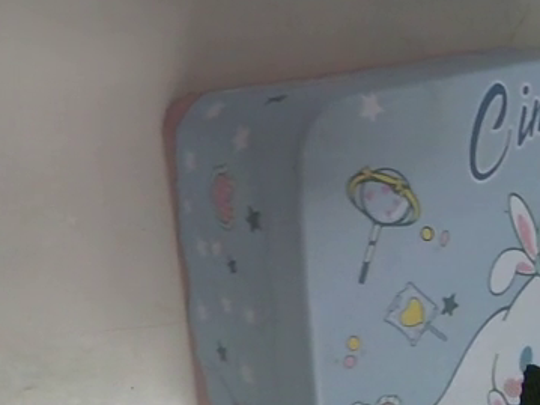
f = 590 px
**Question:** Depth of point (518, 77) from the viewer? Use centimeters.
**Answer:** 15.1 centimeters

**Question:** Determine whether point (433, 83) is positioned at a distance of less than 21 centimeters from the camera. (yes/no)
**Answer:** yes

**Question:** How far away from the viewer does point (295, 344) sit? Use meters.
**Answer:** 0.134 meters

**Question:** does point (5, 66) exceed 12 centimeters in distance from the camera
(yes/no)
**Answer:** yes

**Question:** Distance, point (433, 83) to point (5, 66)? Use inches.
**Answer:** 4.3 inches

